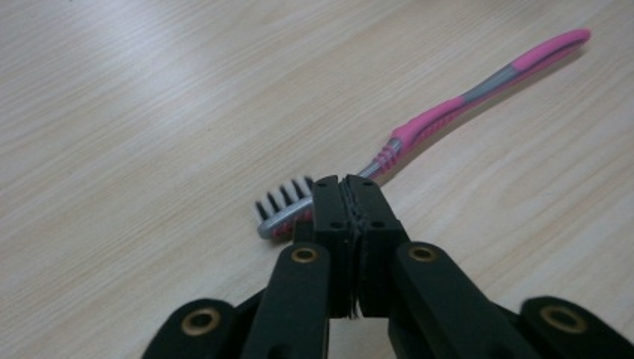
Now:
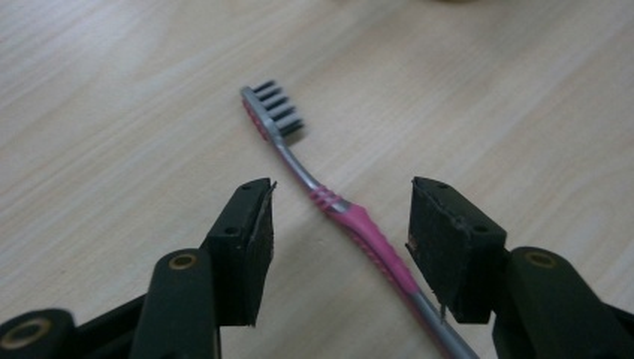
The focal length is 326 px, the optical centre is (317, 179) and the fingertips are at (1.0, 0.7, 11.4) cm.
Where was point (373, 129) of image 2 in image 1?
[443, 42]
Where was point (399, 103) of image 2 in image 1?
[466, 26]
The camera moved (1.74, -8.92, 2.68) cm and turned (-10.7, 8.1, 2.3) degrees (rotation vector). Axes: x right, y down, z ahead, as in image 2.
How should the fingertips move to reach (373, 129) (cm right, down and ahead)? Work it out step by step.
Match in image 1: (443, 42)
Lens distortion: small
Without the rotation = (443, 42) rotated by (10.7, -8.1, -2.3) degrees = (395, -33)
Parallax in y = -33 - 129 = -162 px
Pixels from centre = -33 - 179 = -212 px
Depth = (focal length * move down - pixels from centre * move ahead) / parallax = (326 * (-8.92) - (-212) * 2.68) / (-162) = (-2907.92 - (-568.16)) / (-162) = -2339.76 / (-162) = 14.4 cm
Right of the camera = (x - centre x) * depth / focal length = (373 - 317) * 14.4 / 326 = 2.5 cm
Down from the camera = (y - centre y) * depth / focal length = (129 - 179) * 14.4 / 326 = -2.2 cm
From the fingertips = (right, down, depth) - fingertips = (2.5, -2.2, 14.4) - (1.0, 0.7, 11.4) = (1.5, -2.9, 3.0) cm
Between the fingers? no
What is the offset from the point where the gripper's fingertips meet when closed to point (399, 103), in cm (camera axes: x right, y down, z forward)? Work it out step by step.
Match in image 1: (466, 26)
Lens distortion: small
Without the rotation = (466, 26) rotated by (10.7, -8.1, -2.3) degrees = (419, -51)
Parallax in y = -51 - 103 = -154 px
Pixels from centre = -51 - 179 = -230 px
Depth = (focal length * move down - pixels from centre * move ahead) / parallax = (326 * (-8.92) - (-230) * 2.68) / (-154) = (-2907.92 - (-616.4)) / (-154) = -2291.52 / (-154) = 14.9 cm
Right of the camera = (x - centre x) * depth / focal length = (399 - 317) * 14.9 / 326 = 3.7 cm
Down from the camera = (y - centre y) * depth / focal length = (103 - 179) * 14.9 / 326 = -3.5 cm
From the fingertips = (right, down, depth) - fingertips = (3.7, -3.5, 14.9) - (1.0, 0.7, 11.4) = (2.7, -4.2, 3.5) cm
Between the fingers? no
